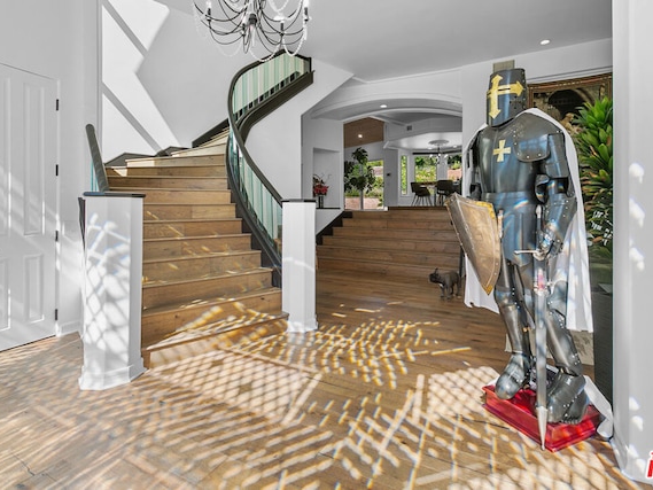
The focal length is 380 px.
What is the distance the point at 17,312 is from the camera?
10.9ft

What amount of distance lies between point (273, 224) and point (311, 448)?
2834 millimetres

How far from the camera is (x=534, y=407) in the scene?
197 cm

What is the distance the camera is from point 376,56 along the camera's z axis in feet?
19.3

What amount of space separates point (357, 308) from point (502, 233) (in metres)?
2.79

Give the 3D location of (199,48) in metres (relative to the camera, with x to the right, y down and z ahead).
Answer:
(-2.14, -3.30, 6.39)

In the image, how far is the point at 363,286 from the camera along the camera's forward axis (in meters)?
6.00

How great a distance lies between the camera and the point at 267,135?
5.75m

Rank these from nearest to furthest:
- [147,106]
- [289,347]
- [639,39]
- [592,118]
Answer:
[639,39] → [592,118] → [289,347] → [147,106]

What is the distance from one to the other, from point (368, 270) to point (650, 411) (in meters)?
5.90

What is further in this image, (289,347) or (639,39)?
(289,347)

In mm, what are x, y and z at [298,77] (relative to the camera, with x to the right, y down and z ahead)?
(-430, -2635, 5948)

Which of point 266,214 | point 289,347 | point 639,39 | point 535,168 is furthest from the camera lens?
point 266,214

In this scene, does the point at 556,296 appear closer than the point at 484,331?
Yes

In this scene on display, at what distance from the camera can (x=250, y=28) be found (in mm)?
3184

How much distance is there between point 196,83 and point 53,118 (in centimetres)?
334

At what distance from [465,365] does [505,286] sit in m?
1.03

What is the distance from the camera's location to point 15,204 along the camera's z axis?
328 centimetres

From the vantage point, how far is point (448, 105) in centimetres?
675

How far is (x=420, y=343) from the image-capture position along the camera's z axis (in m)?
3.35

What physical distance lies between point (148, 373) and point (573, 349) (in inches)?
107

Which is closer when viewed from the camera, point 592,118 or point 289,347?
point 592,118

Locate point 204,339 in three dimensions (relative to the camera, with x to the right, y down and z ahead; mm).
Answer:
(-992, 769, 3105)
